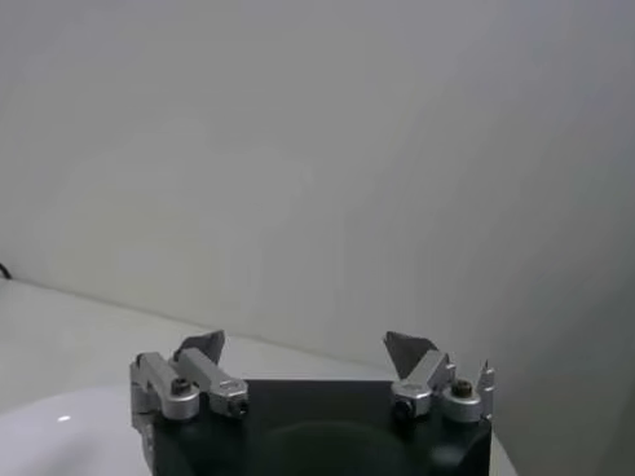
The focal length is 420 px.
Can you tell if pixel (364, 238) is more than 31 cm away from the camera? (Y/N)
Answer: Y
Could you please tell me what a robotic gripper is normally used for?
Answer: It is normally used for grasping and holding objects.
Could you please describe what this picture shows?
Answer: A dark robotic gripper with two silver metal fingers is seen at the bottom edge, in front of a pale surface and a plain light grey wall.
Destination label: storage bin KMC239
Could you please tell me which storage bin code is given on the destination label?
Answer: KMC239
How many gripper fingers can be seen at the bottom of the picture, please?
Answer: Two fingers
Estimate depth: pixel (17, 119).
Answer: Close to 53.2 cm.
